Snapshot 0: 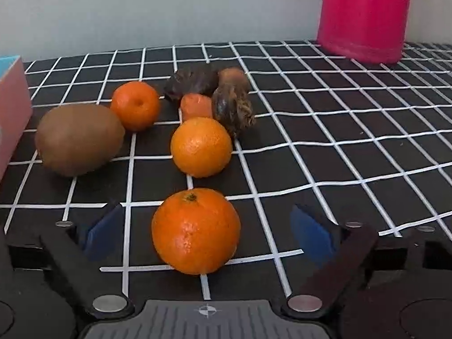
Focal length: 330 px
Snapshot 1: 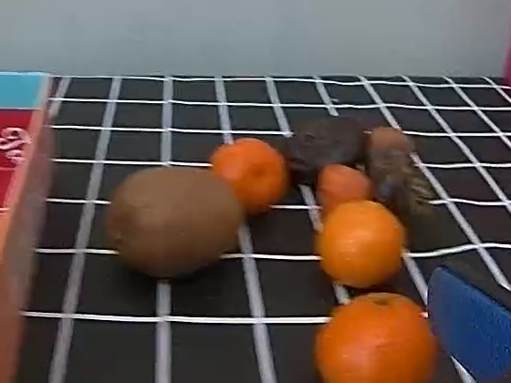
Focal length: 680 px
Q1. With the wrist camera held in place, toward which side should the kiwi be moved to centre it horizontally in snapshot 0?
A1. right

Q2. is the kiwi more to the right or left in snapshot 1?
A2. left

